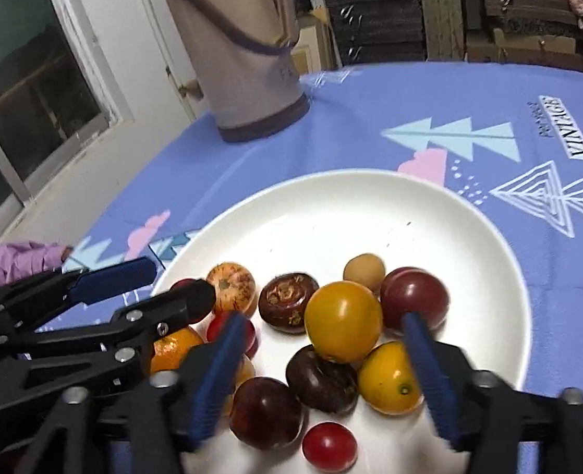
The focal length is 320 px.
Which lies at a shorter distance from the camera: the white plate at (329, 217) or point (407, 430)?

point (407, 430)

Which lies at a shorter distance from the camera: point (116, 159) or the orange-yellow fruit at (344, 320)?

orange-yellow fruit at (344, 320)

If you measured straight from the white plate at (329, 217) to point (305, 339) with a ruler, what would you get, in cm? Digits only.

10.9

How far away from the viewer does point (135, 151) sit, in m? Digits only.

1.308

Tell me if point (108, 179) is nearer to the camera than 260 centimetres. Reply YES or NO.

YES.

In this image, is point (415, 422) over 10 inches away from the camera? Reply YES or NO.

NO.

